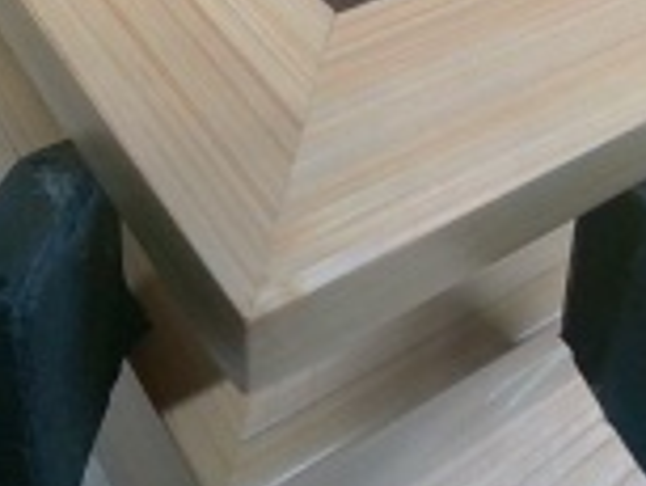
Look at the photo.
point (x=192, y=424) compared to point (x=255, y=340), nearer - Point (x=255, y=340).
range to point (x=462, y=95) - 79 millimeters.
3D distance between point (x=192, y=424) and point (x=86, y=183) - 26 millimeters.
